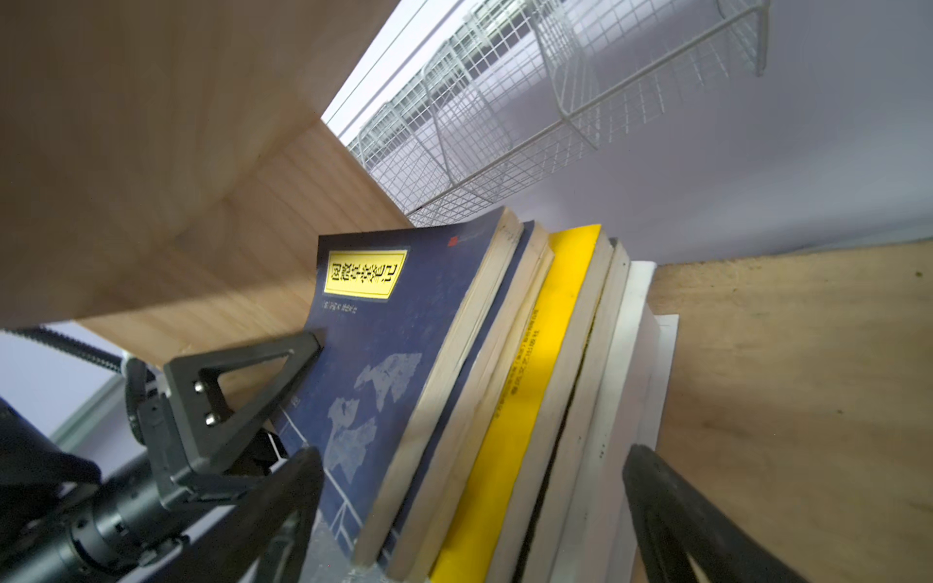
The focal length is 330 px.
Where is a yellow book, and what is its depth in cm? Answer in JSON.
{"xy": [468, 549], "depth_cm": 13.5}
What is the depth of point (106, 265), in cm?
17.3
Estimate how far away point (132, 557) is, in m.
0.19
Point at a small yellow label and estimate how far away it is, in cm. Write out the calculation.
Location: (364, 274)
Endpoints: (363, 297), (367, 250)
Apparent size = √((367 − 363)² + (297 − 250)²) = 47 px
Actual size ≈ 3.4 cm
Depth = focal length × actual size / apparent size = 330 × 3.4 / 47 = 23.9 cm
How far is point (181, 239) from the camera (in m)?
0.23
